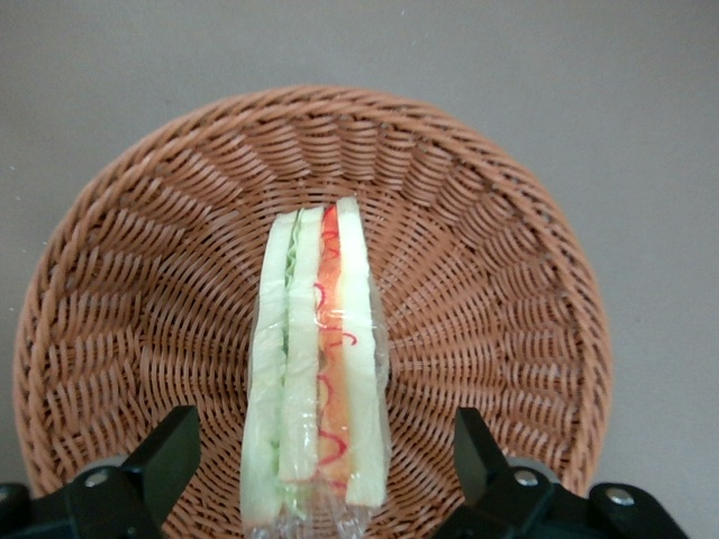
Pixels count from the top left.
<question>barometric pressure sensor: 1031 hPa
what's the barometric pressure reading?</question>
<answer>the barometric pressure reads 1031 hPa.</answer>
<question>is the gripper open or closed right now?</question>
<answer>it's open, with a wide gap between the two fingers.</answer>
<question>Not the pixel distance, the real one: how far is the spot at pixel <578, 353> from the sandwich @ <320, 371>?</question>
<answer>~14.1 centimeters.</answer>
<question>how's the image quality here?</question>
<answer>a bit soft and grainy</answer>
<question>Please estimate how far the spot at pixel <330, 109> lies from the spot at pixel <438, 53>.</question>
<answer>~10.3 centimeters.</answer>
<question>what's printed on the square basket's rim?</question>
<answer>the basket is actually round, and its rim is just braided with nothing printed on it.</answer>
